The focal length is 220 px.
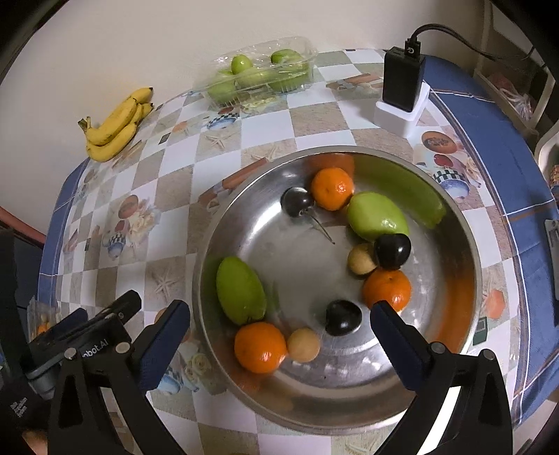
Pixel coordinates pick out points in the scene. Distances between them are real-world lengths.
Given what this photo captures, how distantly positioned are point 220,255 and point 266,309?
6.2cm

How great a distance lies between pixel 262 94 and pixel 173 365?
0.370 meters

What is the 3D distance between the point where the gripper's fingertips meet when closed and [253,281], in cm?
3.8

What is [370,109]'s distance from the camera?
22.2 cm

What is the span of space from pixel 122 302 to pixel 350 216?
19.2cm

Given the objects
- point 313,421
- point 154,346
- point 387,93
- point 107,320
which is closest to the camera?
point 154,346

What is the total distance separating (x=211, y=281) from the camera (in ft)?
0.565

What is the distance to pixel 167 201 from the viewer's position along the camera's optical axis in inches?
9.77

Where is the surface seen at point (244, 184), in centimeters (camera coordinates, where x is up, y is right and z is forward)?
(5.0, -3.0, 18.4)

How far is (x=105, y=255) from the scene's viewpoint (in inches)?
10.09

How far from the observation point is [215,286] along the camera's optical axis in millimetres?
173

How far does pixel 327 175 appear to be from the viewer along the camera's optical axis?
168mm

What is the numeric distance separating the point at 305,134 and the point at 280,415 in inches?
10.88

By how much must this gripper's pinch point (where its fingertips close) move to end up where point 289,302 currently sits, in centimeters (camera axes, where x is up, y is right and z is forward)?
(-1.5, 0.8, 4.5)

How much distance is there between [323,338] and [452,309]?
0.113m

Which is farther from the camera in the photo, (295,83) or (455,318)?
(295,83)

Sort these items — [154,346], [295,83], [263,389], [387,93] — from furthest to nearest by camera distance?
[295,83], [387,93], [263,389], [154,346]

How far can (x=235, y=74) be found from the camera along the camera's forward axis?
284 mm

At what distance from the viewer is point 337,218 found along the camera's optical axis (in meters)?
0.187

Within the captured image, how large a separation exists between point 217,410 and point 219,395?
19 mm

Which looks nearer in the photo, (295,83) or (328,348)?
(328,348)

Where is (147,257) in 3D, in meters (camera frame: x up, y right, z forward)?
(-0.021, -0.161, 0.229)

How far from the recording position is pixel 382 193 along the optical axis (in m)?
0.177

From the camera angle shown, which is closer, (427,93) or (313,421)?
(313,421)

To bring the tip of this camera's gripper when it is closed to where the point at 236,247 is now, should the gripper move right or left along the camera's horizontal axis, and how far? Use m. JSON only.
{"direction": "left", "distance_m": 0.039}

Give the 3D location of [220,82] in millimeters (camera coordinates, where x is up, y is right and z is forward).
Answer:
(228, -84, 238)

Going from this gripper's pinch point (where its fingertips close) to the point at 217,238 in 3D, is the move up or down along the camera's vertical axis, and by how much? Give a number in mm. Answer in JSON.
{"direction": "up", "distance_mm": 38}
